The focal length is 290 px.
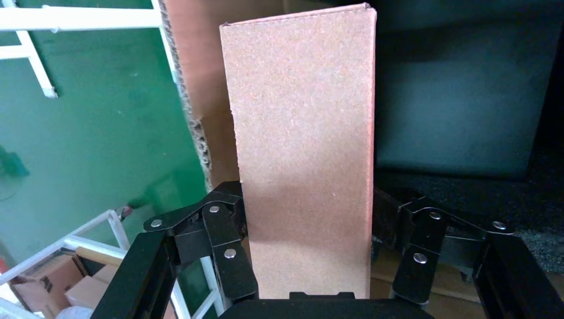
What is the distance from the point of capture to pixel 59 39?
4.462 ft

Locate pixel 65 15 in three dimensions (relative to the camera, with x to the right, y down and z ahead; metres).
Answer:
(-0.554, -0.376, 0.731)

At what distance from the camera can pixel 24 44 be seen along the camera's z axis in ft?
4.853

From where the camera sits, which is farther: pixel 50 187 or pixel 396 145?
pixel 50 187

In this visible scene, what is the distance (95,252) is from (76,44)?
0.968 meters

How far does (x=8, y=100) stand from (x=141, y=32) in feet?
4.537

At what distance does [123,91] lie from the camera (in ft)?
4.450

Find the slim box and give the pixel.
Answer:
(302, 153)

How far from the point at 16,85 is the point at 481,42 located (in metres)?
2.297

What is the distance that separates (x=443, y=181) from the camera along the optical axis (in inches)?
13.47

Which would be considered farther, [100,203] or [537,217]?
[100,203]

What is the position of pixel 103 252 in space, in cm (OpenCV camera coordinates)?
(-81.8, 41.1, 130.8)

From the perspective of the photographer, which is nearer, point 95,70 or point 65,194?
point 95,70

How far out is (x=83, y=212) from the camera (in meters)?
2.251

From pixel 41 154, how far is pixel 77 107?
79.5cm

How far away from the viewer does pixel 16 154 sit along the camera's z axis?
219.6 centimetres

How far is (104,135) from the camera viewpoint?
63.15 inches

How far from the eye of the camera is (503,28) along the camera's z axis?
0.263 metres
